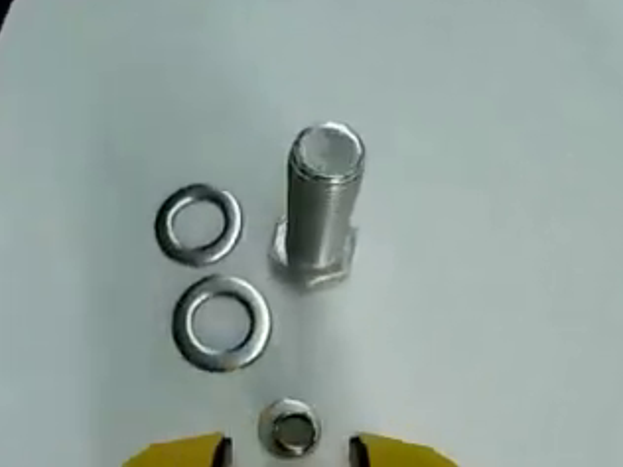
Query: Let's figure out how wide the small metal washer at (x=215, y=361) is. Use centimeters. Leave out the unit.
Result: 3.5
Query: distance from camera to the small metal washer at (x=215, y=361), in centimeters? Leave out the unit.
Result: 14.1
